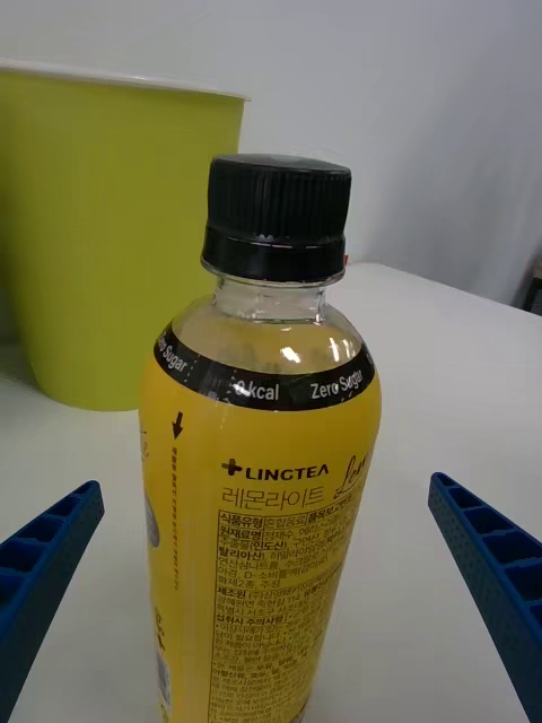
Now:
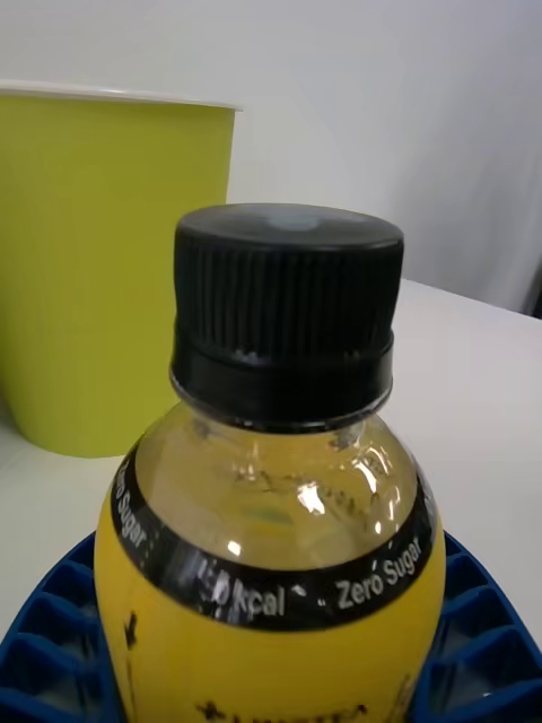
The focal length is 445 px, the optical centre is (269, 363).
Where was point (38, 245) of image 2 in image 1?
[70, 213]
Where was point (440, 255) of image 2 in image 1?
[431, 248]
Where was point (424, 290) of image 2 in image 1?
[413, 279]
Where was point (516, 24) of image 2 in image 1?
[507, 27]
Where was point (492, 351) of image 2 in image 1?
[474, 333]
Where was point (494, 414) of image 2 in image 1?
[470, 385]
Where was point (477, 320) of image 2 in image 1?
[461, 306]
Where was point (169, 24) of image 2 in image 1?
[181, 18]
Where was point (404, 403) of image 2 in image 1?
[390, 374]
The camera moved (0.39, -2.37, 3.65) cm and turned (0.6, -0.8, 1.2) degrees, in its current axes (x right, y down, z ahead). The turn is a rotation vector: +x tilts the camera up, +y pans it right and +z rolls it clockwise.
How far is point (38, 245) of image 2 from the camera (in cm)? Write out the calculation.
Same point in image 1: (70, 213)
Lens distortion: small
Without the rotation = (70, 213) rotated by (-0.6, 0.8, -1.2) degrees = (75, 223)
Shift in x = 75 − 38 = 37 px
Pixels from centre = 75 − 269 = -194 px
Depth = (focal length × move right − pixels from centre × move ahead) ÷ shift = (445 × 0.39 − (-194) × 3.65) ÷ 37 = (173.55 − (-708.1)) ÷ 37 = 881.65 ÷ 37 = 23.8 cm
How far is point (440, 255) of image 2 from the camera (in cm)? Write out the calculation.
Same point in image 1: (431, 248)
Lens distortion: small
Without the rotation = (431, 248) rotated by (-0.6, 0.8, -1.2) degrees = (435, 249)
Shift in y = 249 − 255 = -6 px, too small to triangulate
Depth by eye ≈ 87.6 cm
